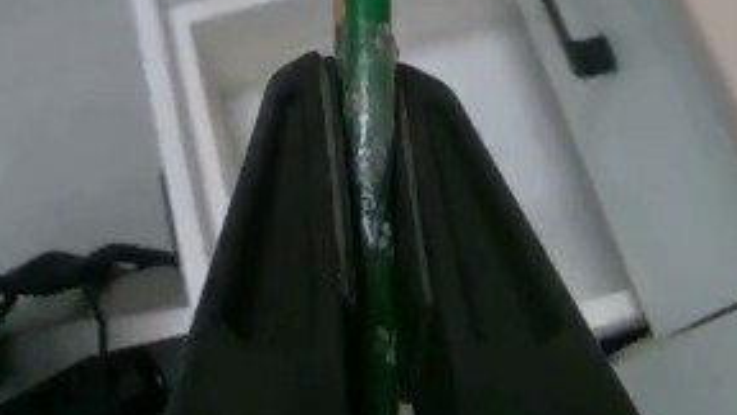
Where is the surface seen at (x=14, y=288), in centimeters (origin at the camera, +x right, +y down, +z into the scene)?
(-38.6, 8.8, 89.3)

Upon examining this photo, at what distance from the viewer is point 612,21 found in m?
0.45

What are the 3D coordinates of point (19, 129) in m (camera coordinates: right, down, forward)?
(-0.539, -0.119, 1.241)

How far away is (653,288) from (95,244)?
884mm

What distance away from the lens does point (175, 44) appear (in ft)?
2.21

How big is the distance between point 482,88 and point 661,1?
40.8 cm

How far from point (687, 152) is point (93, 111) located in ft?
3.34

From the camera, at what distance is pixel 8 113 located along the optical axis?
1.25 metres

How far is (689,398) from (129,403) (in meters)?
0.61

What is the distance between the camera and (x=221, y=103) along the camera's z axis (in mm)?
772

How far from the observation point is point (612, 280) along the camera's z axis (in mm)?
750

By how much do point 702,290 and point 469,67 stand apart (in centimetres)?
40.2

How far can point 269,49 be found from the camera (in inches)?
28.31

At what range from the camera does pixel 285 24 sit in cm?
69.2

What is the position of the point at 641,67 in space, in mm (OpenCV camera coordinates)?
(136, -71, 432)

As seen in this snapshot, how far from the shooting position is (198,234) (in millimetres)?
600

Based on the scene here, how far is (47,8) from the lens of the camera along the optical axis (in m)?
1.29
